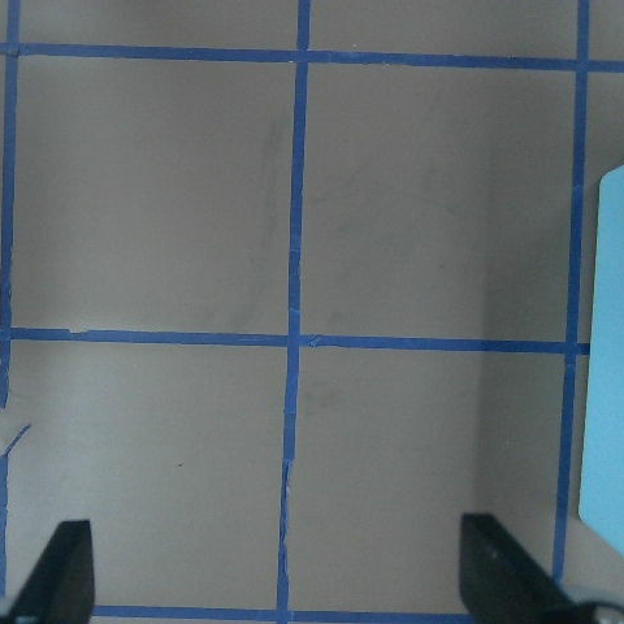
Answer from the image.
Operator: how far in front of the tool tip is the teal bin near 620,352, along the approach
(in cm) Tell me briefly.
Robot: The gripper's remaining advance to be level with the teal bin near 620,352 is 31.1 centimeters.
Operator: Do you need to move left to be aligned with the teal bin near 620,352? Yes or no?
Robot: no
